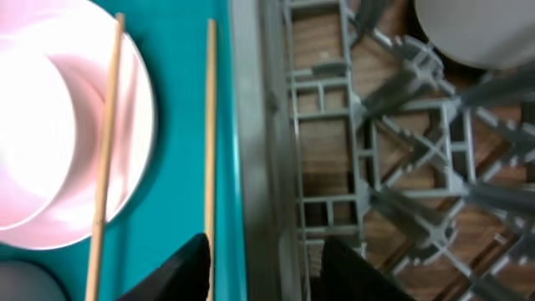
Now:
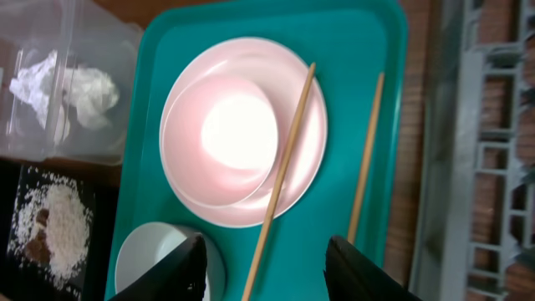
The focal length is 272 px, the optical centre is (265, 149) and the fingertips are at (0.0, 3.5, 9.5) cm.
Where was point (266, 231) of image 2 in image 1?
[97, 241]
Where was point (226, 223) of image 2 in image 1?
[47, 245]
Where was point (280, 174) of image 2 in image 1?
[102, 163]
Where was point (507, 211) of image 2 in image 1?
[356, 154]
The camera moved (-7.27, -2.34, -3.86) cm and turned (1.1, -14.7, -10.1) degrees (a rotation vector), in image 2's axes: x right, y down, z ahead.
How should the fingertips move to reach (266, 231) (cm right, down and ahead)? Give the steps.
In image 1: (97, 241)
Lens distortion: small
Without the rotation = (97, 241) rotated by (-1.1, 14.7, 10.1) degrees = (169, 214)
Shift in x = 169 - 266 = -97 px
Pixels from centre = 169 - 265 = -96 px
Depth = (focal length * move right - pixels from centre * move ahead) / shift = (272 * (-7.27) - (-96) * (-3.86)) / (-97) = (-1977.44 - 370.56) / (-97) = -2348 / (-97) = 24.2 cm
Right of the camera = (x - centre x) * depth / focal length = (266 - 265) * 24.2 / 272 = 0.1 cm
Down from the camera = (y - centre y) * depth / focal length = (231 - 149) * 24.2 / 272 = 7.3 cm
Offset = (right, down, depth) - fingertips = (0.1, 7.3, 24.2) - (0.0, 3.5, 9.5) = (0.1, 3.8, 14.7) cm
Between the fingers? no
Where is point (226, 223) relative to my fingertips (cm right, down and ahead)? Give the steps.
In image 1: (47, 245)
Lens distortion: small
Without the rotation = (47, 245) rotated by (-1.1, 14.7, 10.1) degrees = (132, 207)
Shift in x = 132 - 226 = -94 px
Pixels from centre = 132 - 265 = -133 px
Depth = (focal length * move right - pixels from centre * move ahead) / shift = (272 * (-7.27) - (-133) * (-3.86)) / (-94) = (-1977.44 - 513.38) / (-94) = -2490.82 / (-94) = 26.5 cm
Right of the camera = (x - centre x) * depth / focal length = (226 - 265) * 26.5 / 272 = -3.8 cm
Down from the camera = (y - centre y) * depth / focal length = (223 - 149) * 26.5 / 272 = 7.2 cm
Offset = (right, down, depth) - fingertips = (-3.8, 7.2, 26.5) - (0.0, 3.5, 9.5) = (-3.8, 3.7, 17.0) cm
Between the fingers? no
